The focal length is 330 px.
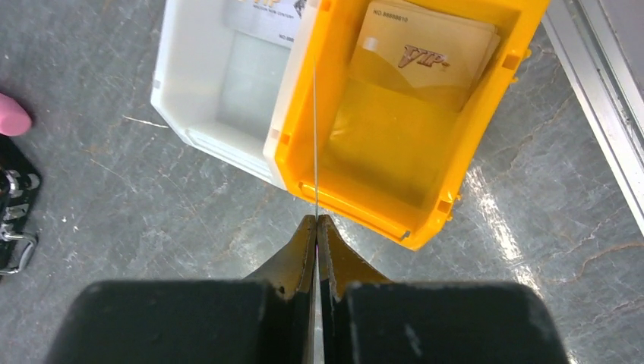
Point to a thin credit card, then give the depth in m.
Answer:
[314,136], 0.257 m

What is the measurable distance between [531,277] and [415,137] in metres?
0.149

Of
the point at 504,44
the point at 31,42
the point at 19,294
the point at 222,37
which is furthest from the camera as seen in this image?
the point at 19,294

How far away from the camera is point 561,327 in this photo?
0.265 meters

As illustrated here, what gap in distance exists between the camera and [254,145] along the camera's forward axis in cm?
30.3

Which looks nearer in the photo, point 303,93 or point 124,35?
point 303,93

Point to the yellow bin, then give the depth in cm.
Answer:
(380, 197), 28.3 cm

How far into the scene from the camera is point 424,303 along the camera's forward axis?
0.103 feet

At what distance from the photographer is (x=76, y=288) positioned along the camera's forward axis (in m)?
0.498

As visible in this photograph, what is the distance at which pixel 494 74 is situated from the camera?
6.96 inches

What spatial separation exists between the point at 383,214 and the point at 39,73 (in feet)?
1.576

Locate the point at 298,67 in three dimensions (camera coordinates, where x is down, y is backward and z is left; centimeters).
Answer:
(-7.6, -21.5, 1.5)

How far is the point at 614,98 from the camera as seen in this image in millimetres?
222

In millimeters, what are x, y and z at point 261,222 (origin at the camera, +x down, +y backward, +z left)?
(42, -348, 62)

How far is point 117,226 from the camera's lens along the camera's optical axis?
433mm

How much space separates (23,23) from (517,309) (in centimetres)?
59.3

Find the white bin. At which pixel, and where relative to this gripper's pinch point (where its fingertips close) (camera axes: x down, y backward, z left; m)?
(190, 91), offset (-0.098, -0.137, 0.113)

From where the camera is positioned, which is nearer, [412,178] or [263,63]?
[412,178]

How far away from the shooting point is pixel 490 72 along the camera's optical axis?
19.5 cm

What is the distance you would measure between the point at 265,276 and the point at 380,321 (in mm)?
51
